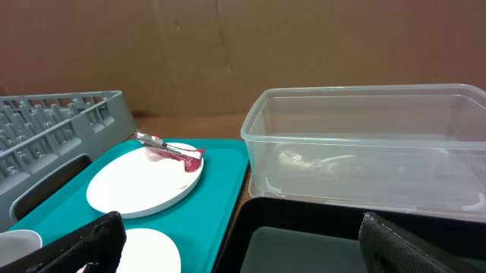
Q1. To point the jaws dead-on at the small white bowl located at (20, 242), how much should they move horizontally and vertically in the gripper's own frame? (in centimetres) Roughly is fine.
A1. Left 26 cm; down 16 cm

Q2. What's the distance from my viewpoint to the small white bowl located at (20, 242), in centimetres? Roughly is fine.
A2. 28 cm

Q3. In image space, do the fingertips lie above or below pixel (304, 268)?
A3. Above

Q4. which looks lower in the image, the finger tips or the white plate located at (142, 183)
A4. The finger tips

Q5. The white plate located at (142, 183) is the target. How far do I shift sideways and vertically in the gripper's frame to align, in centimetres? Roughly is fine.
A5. Left 17 cm; down 17 cm

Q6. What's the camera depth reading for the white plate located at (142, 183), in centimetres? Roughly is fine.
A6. 41 cm

